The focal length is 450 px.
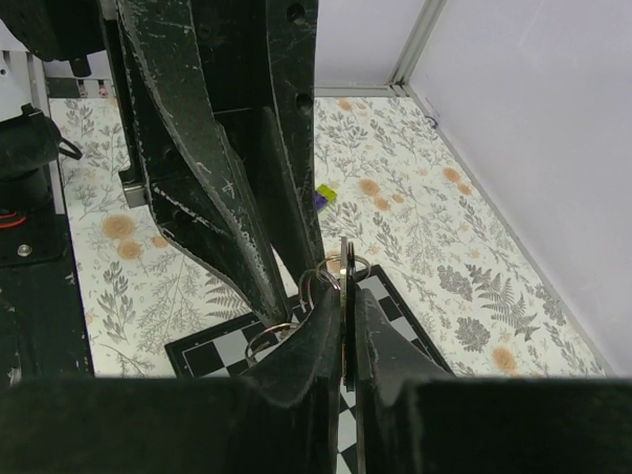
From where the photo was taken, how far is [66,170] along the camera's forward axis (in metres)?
0.644

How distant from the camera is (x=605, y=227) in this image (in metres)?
0.693

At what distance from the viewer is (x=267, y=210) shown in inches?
7.80

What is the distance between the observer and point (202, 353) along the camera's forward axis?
52.1 cm

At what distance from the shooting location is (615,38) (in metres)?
0.635

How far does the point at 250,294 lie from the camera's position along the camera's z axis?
0.172 metres

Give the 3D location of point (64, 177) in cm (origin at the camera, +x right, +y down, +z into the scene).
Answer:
(-33.9, -8.1, 63.7)

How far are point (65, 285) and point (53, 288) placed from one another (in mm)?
12

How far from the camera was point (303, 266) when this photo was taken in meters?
0.179

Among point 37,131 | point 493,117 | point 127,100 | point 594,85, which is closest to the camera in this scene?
point 127,100

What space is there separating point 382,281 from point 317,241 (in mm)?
494

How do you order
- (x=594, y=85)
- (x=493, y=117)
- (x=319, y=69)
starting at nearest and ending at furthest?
(x=594, y=85) < (x=493, y=117) < (x=319, y=69)

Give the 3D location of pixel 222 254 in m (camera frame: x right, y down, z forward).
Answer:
(-0.038, 0.007, 0.191)

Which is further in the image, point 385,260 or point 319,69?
point 319,69

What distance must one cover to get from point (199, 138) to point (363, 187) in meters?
0.648

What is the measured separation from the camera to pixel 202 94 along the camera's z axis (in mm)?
156

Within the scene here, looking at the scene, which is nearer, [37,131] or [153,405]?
[153,405]

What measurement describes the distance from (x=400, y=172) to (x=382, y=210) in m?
0.118

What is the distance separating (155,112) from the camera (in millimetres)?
172

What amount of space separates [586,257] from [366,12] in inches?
24.79

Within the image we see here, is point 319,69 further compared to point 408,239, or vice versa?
point 319,69

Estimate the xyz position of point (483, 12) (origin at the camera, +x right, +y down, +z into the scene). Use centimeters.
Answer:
(32.0, -42.9, 83.9)

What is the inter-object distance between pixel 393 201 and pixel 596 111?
351 millimetres
